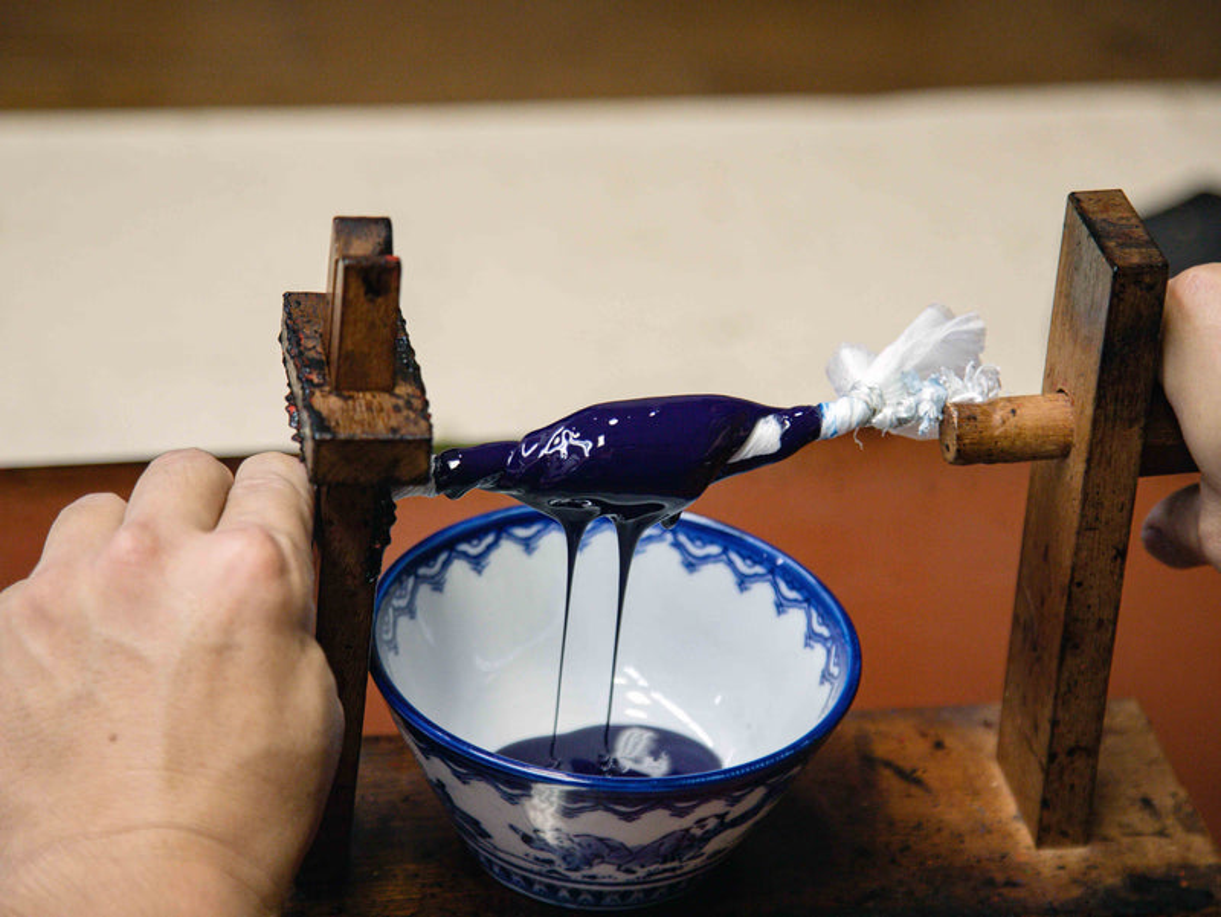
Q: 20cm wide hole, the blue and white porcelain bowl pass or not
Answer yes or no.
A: Yes
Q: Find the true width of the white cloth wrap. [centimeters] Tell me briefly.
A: Close to 2.5cm.
